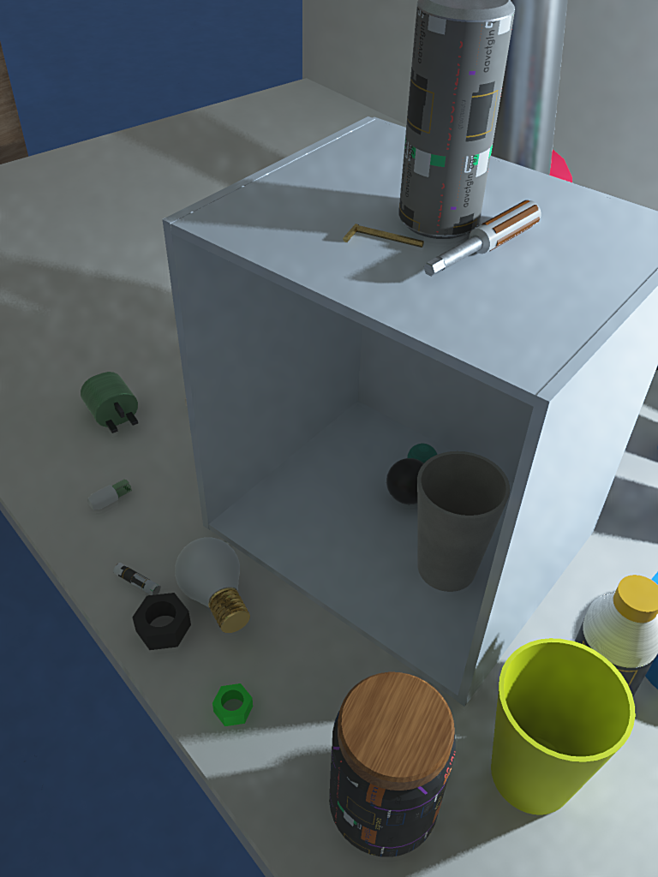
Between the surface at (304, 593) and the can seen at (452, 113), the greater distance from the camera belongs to the surface at (304, 593).
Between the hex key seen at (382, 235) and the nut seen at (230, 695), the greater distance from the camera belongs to the nut.
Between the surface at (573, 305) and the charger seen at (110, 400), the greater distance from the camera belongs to the charger seen at (110, 400).
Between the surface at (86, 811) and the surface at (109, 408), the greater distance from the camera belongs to the surface at (86, 811).
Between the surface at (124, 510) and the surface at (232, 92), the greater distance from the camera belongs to the surface at (232, 92).
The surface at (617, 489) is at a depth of 0.778 meters.
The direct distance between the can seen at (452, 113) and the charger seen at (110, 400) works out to 0.475 meters.
